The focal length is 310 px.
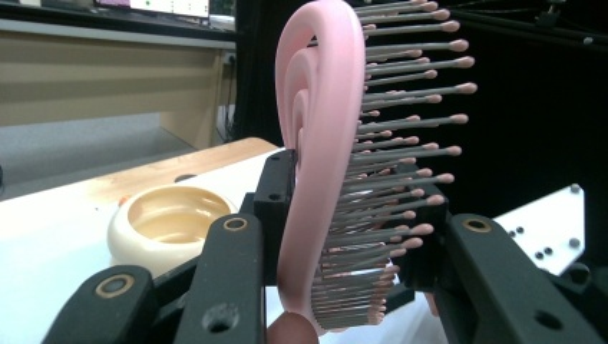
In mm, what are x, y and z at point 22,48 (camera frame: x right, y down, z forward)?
(-1017, -449, 1118)

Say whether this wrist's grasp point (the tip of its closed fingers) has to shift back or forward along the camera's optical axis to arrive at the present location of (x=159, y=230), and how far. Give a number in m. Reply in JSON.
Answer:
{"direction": "forward", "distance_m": 0.158}

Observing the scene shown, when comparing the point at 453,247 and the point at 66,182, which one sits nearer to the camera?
the point at 453,247

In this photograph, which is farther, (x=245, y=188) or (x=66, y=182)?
(x=66, y=182)

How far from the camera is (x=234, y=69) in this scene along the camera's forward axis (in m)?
1.886

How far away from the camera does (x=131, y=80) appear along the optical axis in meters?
1.465

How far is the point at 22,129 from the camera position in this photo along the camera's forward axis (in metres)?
1.796

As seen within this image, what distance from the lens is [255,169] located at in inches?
21.71

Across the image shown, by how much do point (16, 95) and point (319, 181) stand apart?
61.48 inches

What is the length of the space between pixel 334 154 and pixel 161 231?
252mm

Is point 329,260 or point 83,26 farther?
point 83,26

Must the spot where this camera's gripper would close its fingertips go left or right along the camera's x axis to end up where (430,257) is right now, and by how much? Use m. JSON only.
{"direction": "right", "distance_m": 0.025}

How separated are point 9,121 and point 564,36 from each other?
190.1 centimetres

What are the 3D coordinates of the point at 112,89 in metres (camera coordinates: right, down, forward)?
(-0.877, -0.379, 1.416)

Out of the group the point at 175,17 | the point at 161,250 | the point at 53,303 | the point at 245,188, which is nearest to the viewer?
the point at 161,250

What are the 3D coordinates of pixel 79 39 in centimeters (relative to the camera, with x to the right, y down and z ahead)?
(-90.3, -53.5, 124.2)

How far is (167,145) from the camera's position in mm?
1982

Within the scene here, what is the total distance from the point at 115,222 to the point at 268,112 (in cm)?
134.5

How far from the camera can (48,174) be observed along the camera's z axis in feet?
4.912

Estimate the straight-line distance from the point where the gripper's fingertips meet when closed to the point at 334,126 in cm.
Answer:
5.3

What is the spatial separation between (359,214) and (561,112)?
3.807 ft

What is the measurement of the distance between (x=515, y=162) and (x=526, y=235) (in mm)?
996

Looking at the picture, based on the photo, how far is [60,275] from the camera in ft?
0.934

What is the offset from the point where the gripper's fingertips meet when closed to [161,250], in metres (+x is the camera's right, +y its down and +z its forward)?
(-0.107, 0.051, 0.100)

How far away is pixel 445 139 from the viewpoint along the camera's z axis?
1.140 m

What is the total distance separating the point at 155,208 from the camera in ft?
0.891

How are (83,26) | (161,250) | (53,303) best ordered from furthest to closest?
(83,26)
(53,303)
(161,250)
